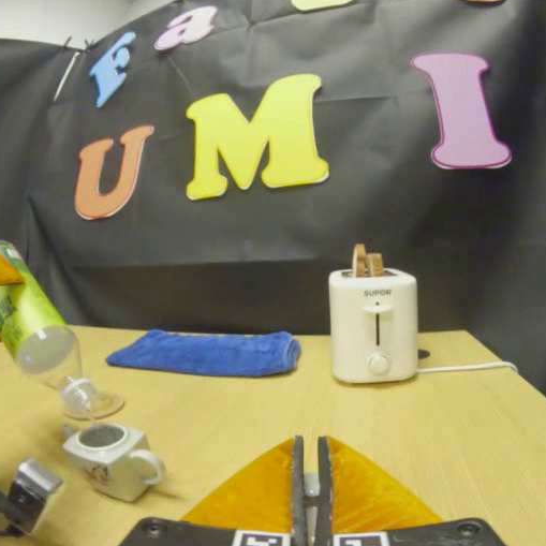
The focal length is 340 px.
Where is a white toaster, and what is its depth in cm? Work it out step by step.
Location: (372, 300)
Endpoints: (330, 326), (417, 324)
Size in the image = √((417 − 330)² + (326 − 324)²) = 87 px
True size ≈ 12.1 cm
Depth = focal length × true size / size in the image = 340 × 12.1 / 87 = 47.3 cm
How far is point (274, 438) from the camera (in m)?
0.33
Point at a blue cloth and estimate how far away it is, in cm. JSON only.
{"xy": [196, 354], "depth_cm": 57.8}
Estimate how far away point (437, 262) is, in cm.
64.2
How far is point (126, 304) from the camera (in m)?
0.84
